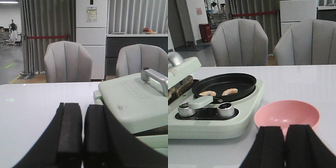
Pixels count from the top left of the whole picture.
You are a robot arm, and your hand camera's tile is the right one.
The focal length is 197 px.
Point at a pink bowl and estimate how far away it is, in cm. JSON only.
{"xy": [287, 114], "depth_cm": 43.2}
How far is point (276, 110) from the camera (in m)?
0.434
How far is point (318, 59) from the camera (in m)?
1.331
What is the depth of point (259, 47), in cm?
173.6
